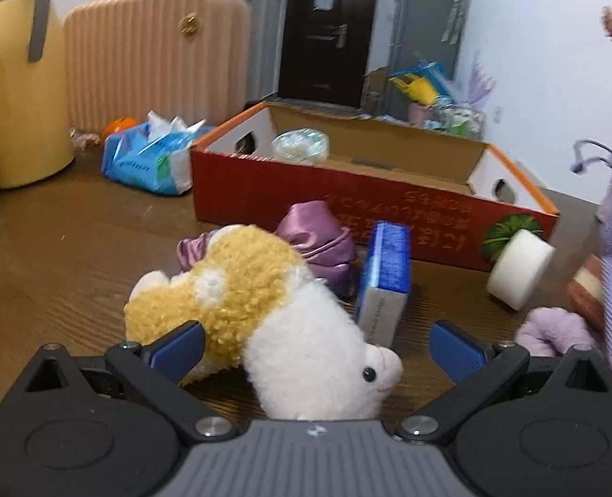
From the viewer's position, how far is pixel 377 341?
19.9 centimetres

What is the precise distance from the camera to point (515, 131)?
134.5cm

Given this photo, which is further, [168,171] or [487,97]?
[487,97]

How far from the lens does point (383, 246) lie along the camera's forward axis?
21.3cm

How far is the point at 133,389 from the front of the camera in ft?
0.232

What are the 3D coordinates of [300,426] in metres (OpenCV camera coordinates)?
(-0.001, 0.033, 0.059)

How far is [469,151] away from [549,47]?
1.133 m

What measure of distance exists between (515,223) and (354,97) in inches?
180.02

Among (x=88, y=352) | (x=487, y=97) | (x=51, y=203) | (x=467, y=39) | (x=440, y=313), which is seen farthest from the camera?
(x=467, y=39)

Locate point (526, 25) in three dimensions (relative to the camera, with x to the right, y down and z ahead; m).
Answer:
(1.032, -1.042, 1.172)

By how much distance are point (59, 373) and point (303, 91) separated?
485.0 cm

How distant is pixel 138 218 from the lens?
1.025 ft

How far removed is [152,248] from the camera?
0.278m

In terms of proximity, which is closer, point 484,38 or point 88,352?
point 88,352

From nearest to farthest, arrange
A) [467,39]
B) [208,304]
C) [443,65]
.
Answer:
[208,304], [467,39], [443,65]

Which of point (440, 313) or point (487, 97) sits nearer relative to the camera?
point (440, 313)

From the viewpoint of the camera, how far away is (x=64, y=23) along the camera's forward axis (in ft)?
1.243

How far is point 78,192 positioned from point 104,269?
0.168 metres

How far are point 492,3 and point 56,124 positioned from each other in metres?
2.374

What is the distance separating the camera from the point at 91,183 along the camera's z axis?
0.368 meters

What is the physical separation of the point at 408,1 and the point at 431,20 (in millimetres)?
248

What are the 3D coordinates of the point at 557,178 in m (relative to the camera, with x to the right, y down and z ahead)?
(0.863, -0.234, 0.973)

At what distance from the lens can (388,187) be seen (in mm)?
264
